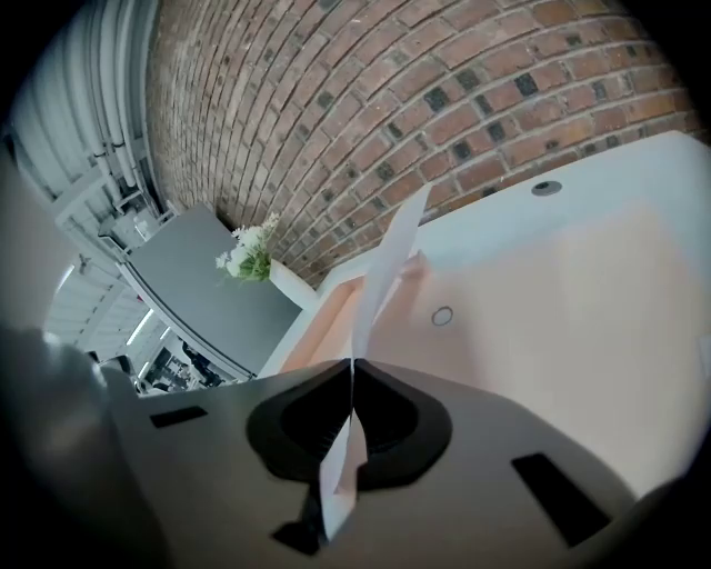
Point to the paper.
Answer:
(390, 258)

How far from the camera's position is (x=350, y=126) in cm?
31.7

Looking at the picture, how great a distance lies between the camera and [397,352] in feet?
0.67

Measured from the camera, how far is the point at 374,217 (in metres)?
0.48

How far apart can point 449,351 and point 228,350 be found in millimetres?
896

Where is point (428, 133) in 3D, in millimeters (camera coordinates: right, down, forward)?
(151, -312, 274)

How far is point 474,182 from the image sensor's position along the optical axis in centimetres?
30.3

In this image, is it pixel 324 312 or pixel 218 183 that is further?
pixel 218 183

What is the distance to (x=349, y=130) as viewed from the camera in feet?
1.07

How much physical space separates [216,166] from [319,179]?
0.59 m

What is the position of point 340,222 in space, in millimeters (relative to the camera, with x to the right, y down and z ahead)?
(-57, -197, 552)

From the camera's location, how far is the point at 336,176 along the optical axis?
1.415 feet

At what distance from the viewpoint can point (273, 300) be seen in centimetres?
87.7

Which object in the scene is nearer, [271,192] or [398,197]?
[398,197]

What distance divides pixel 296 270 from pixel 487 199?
89.5 cm

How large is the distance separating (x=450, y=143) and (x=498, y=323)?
363 mm

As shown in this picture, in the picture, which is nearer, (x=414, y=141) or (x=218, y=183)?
(x=414, y=141)

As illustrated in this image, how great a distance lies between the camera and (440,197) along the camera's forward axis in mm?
365
